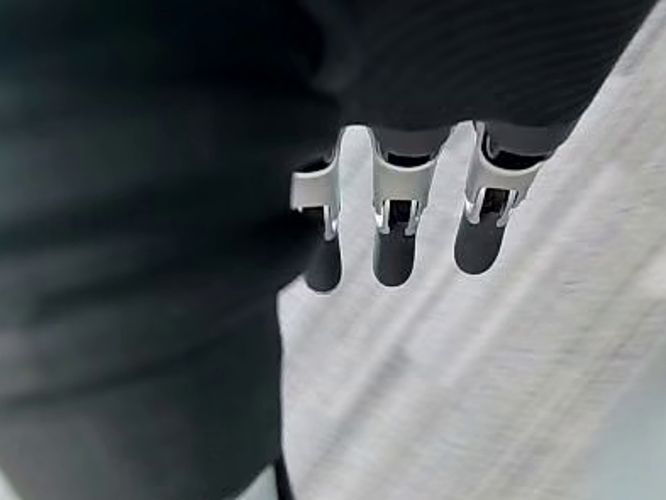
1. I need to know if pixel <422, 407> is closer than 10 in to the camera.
no
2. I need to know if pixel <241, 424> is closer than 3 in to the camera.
yes
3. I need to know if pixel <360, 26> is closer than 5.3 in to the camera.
yes
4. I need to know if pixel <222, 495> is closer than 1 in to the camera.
no
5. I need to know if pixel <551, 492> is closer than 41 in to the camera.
yes
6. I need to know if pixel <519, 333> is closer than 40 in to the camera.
yes
